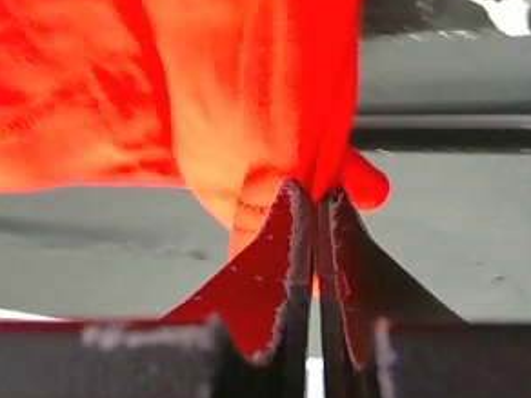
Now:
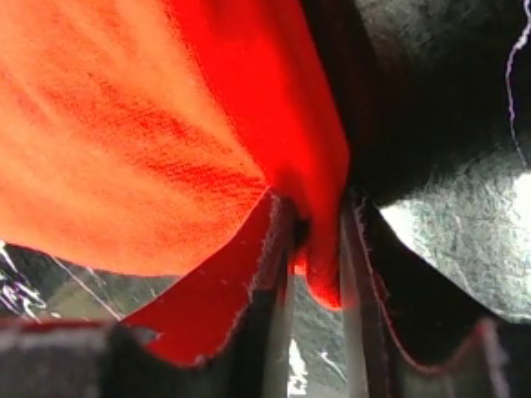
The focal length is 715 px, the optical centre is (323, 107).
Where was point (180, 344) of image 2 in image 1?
on the gripper
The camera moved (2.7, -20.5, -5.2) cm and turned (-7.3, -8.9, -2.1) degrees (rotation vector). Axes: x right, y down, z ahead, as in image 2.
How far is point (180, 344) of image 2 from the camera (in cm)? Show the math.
Same point in image 1: it moves with the camera, so can't triangulate
Estimated depth ≈ 7.0 cm
